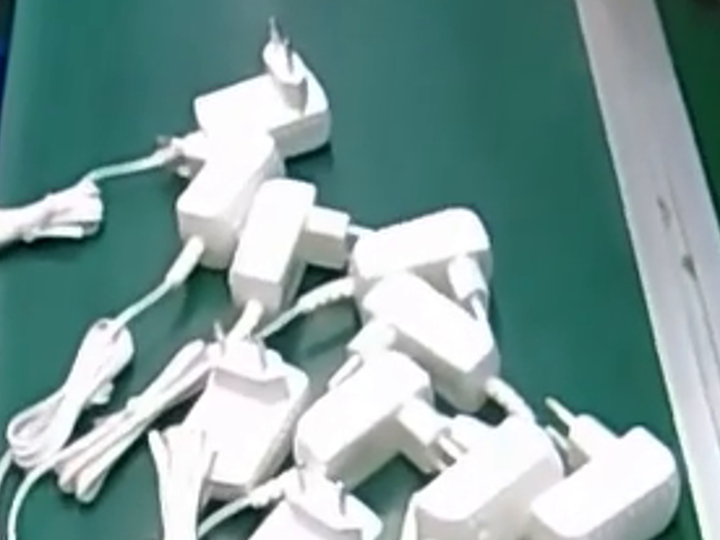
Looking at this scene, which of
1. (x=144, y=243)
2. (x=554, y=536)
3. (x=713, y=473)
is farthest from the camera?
(x=144, y=243)

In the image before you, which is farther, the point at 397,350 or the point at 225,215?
the point at 225,215

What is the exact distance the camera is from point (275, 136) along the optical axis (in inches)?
27.08

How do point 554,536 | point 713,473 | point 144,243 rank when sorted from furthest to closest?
1. point 144,243
2. point 713,473
3. point 554,536

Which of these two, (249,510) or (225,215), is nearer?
(249,510)

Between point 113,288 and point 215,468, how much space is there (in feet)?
0.50

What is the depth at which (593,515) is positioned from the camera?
54.7cm

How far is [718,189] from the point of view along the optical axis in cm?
70.0

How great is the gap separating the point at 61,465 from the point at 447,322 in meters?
0.17

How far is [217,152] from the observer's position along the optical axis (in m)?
0.68

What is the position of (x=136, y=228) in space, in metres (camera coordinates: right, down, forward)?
(-0.107, -0.020, 0.694)

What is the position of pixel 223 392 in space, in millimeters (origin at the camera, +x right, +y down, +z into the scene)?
(-57, 51, 594)

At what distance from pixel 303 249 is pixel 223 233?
0.04 meters

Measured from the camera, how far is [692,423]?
2.044ft

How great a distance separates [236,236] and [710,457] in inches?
8.98

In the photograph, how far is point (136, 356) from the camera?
636 millimetres

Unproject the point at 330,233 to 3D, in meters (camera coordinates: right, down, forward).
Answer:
(-0.014, -0.016, 0.651)

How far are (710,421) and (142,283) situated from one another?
26.9 cm

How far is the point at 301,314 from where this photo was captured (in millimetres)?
642

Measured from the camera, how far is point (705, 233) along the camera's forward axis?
674 millimetres

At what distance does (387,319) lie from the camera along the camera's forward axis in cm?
60.5

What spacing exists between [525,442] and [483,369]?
0.166 feet

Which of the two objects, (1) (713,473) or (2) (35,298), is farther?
(2) (35,298)
